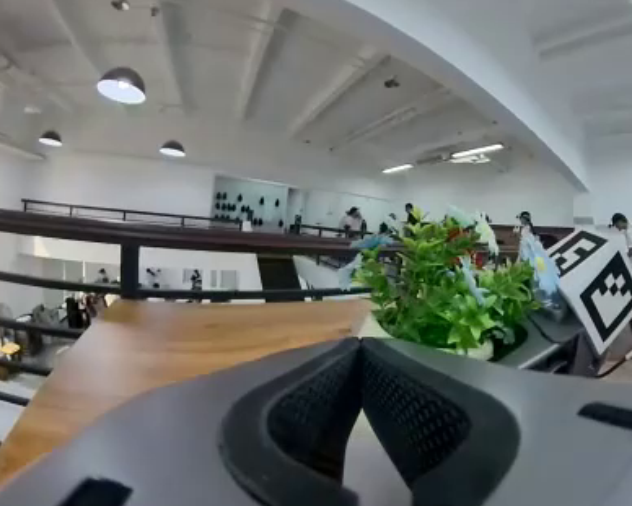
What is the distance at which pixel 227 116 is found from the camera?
5.50 m

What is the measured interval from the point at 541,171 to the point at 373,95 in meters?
3.92

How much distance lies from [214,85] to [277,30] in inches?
86.80

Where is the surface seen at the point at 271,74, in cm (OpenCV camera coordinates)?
(-93.8, -322.0, 383.0)

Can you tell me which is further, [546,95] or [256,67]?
[256,67]

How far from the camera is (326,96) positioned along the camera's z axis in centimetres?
409.7

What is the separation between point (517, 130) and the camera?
1671 mm

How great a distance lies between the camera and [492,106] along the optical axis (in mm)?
1425

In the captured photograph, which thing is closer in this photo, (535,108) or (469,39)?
(469,39)

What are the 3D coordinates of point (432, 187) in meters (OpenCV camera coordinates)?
(2.806, -1.559, 5.362)

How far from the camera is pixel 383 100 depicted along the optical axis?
3.90m

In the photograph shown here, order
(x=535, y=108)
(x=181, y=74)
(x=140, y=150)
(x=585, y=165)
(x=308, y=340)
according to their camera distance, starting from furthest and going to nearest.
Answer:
(x=140, y=150) → (x=181, y=74) → (x=585, y=165) → (x=535, y=108) → (x=308, y=340)

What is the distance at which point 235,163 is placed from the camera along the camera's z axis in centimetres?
577.8

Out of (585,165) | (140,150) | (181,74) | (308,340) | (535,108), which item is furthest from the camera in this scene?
(140,150)

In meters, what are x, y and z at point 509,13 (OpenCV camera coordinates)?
(1.980, -2.564, 1.371)

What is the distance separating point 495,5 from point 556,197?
13.307 ft

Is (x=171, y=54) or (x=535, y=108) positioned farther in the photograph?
(x=171, y=54)

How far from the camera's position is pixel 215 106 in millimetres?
5124

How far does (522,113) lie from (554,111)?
1334 millimetres

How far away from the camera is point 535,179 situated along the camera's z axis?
12.403ft

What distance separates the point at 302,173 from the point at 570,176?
19.050ft

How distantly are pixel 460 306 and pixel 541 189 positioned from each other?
5.90 metres

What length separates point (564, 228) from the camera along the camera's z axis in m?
3.36
